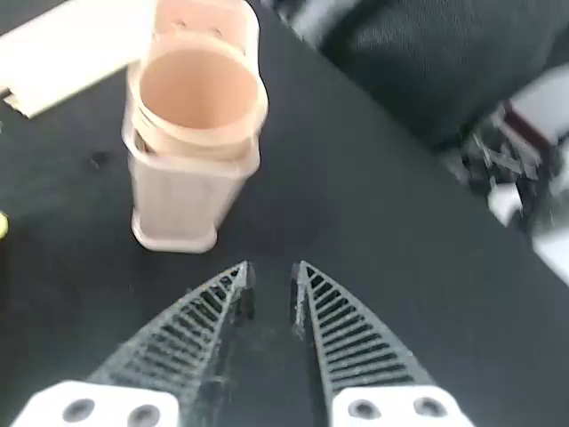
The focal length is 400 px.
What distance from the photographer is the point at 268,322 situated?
366 mm

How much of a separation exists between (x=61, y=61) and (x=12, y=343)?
0.882 ft

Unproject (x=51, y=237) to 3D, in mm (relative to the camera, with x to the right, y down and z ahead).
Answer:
(-195, 24, 346)

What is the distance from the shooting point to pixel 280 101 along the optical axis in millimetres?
463

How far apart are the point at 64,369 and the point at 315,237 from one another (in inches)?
9.58

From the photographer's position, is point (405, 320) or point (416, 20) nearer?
point (405, 320)

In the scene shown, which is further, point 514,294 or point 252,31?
point 514,294

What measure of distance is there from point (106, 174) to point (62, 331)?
14.2 centimetres

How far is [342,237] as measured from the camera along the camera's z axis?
41.8 cm

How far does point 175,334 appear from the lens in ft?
0.317

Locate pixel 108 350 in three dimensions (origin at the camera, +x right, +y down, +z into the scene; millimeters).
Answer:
(-138, 114, 326)

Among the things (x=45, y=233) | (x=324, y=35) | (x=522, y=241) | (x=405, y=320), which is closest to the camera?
(x=45, y=233)

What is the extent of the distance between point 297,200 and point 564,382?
0.342m

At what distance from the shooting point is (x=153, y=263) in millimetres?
360

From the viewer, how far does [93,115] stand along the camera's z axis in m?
0.399

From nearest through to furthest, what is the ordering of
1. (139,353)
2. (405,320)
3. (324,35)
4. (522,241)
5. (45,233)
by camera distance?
(139,353)
(45,233)
(405,320)
(522,241)
(324,35)

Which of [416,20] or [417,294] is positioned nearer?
[417,294]

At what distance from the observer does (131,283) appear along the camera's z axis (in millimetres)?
349

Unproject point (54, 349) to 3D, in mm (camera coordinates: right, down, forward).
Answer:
(-175, 109, 316)

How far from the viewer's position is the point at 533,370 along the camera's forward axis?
0.422 metres

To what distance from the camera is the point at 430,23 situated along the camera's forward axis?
52.6 centimetres

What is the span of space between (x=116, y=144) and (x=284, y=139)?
0.569 feet

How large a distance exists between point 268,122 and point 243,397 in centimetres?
27.7
